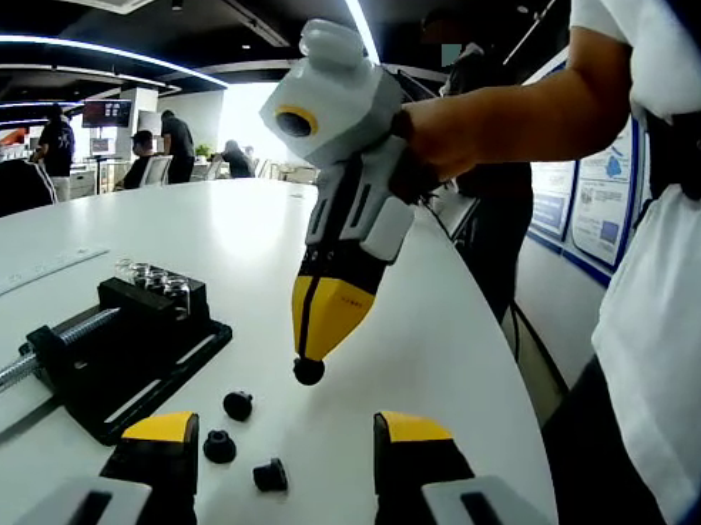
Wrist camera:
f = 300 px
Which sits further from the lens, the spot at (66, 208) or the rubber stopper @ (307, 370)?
The spot at (66, 208).

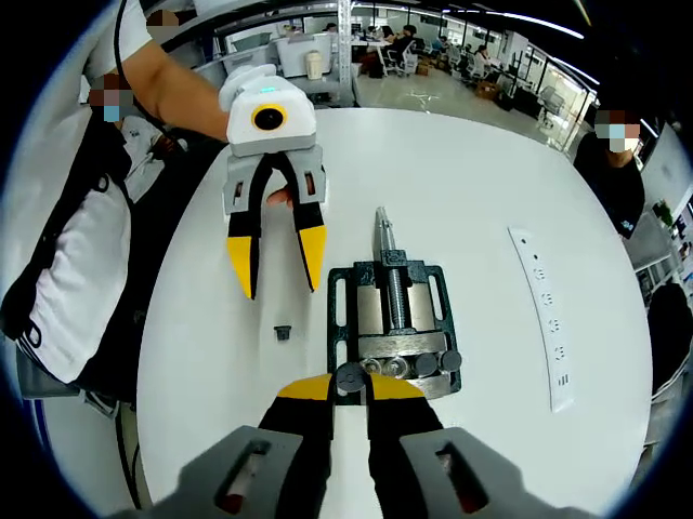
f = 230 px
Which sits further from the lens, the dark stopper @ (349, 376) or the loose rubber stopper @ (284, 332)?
The loose rubber stopper.

